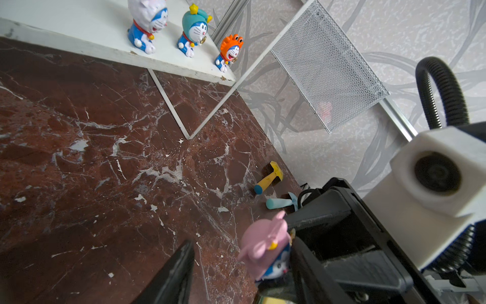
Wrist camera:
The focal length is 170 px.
Q: Would you mind estimating how wide the pink-hooded figurine is? (Unit: millimetres)
A: 27 millimetres
Q: Find the depth of the toy hammer seen at 265,182.
[a] 281 millimetres [b] 460 millimetres
A: [b] 460 millimetres
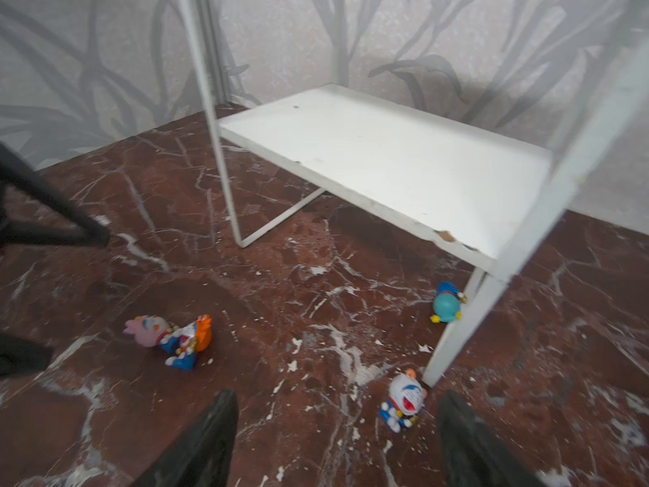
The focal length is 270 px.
Q: Would you mind estimating how wide the pink figurine seen at 147,327 is?
[a] 33 millimetres [b] 70 millimetres
A: [a] 33 millimetres
Q: Find the depth of the teal figurine seen at 447,300.
[a] 315 millimetres [b] 169 millimetres
A: [a] 315 millimetres
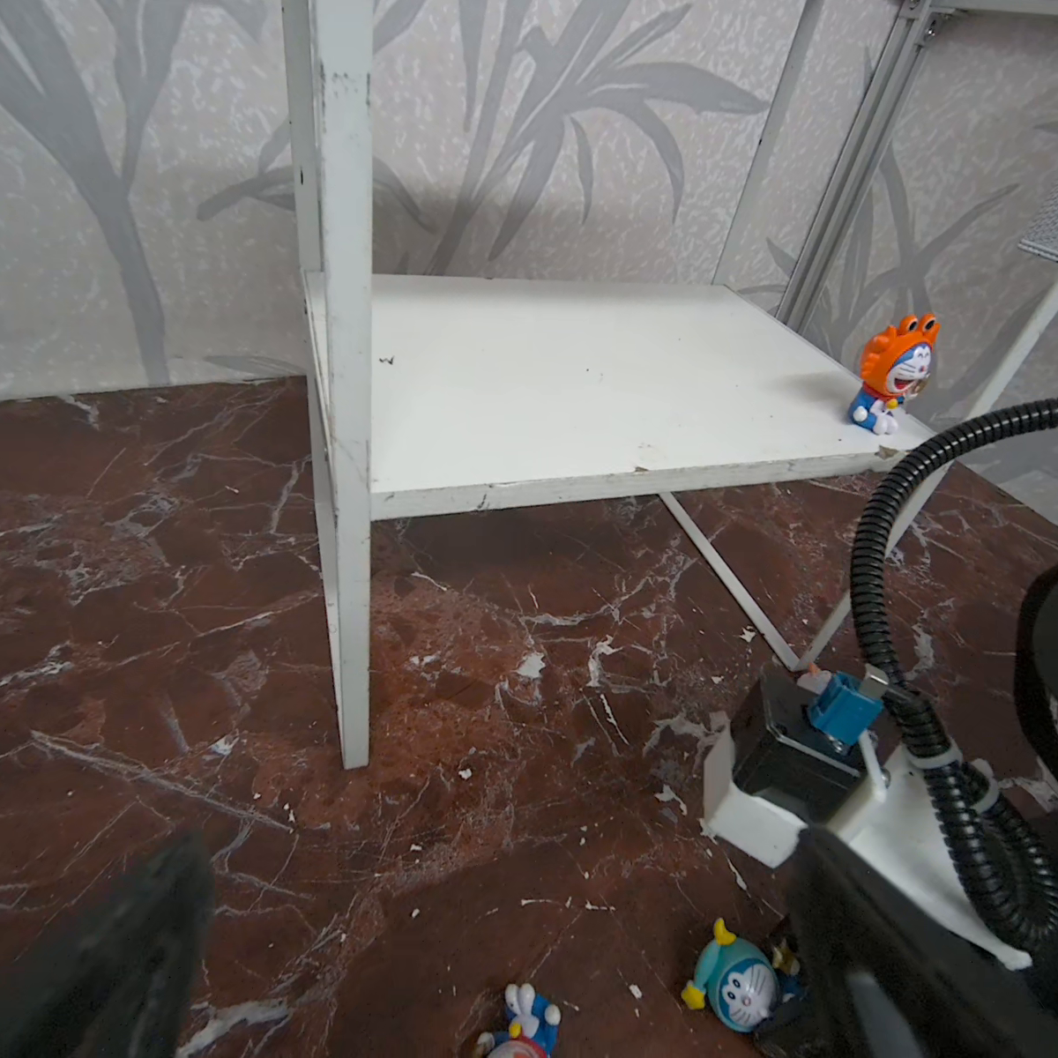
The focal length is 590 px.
Q: Would you mind estimating how wide the orange figurine seen at 895,368 is?
[a] 13 millimetres [b] 31 millimetres [c] 20 millimetres [d] 8 millimetres
A: [b] 31 millimetres
Q: Find the depth of the teal figurine seen at 736,986.
[a] 512 millimetres [b] 234 millimetres
A: [b] 234 millimetres
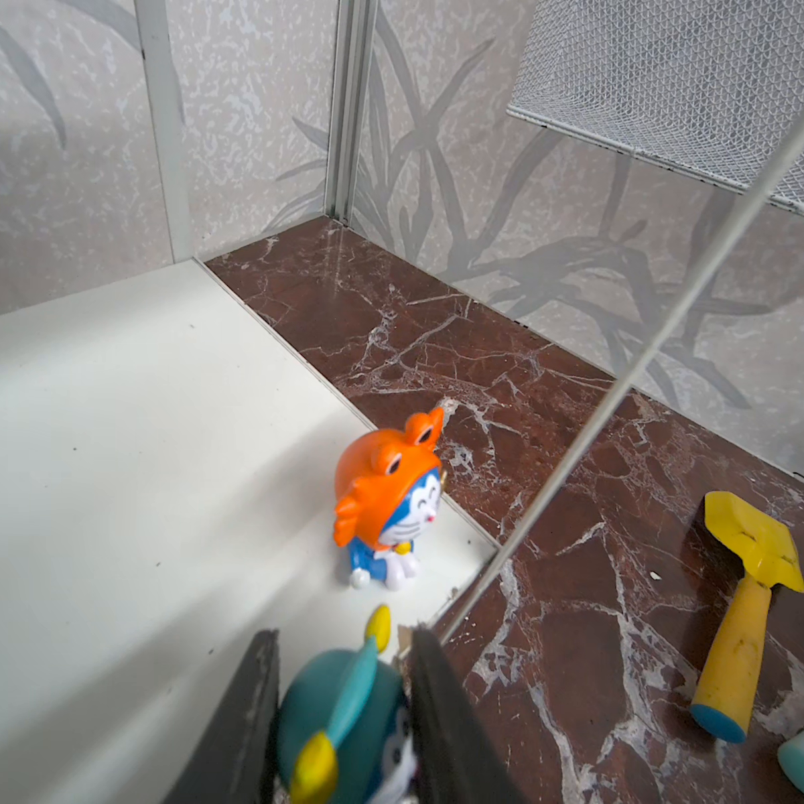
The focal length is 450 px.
Q: Find the depth of the orange figurine.
[a] 107 millimetres [b] 67 millimetres
A: [a] 107 millimetres
